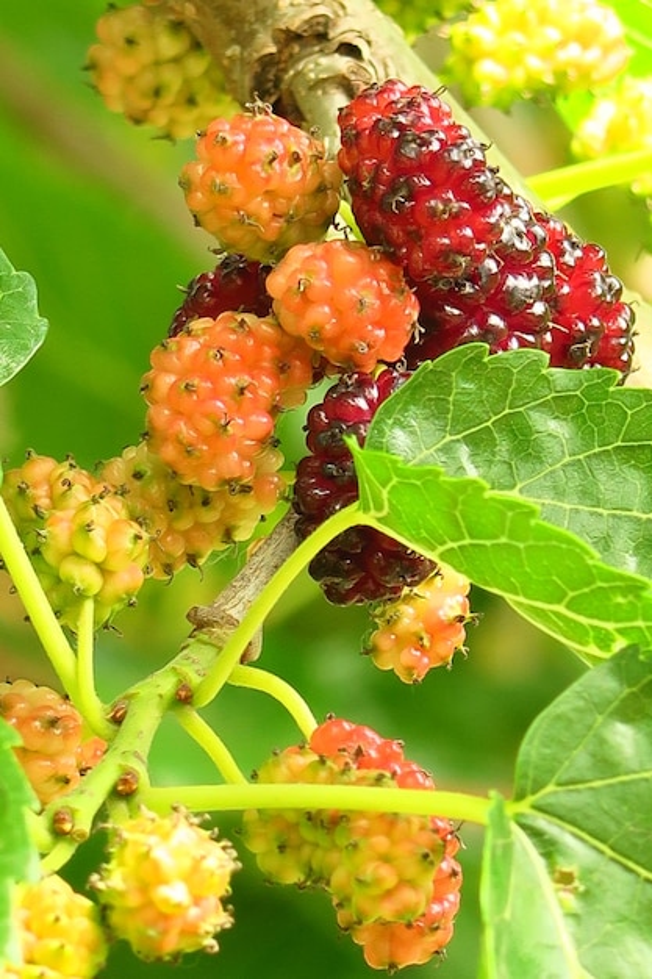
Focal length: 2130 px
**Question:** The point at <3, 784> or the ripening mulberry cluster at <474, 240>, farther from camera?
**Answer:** The ripening mulberry cluster at <474, 240>

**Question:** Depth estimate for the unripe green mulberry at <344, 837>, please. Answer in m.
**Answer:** 0.175 m

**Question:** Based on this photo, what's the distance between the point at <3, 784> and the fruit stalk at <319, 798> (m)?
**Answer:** 0.026 m

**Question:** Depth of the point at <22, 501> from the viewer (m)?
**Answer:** 0.189 m

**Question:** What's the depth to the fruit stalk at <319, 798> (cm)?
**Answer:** 16.8 cm

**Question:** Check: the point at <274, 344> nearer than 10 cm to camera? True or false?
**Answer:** False

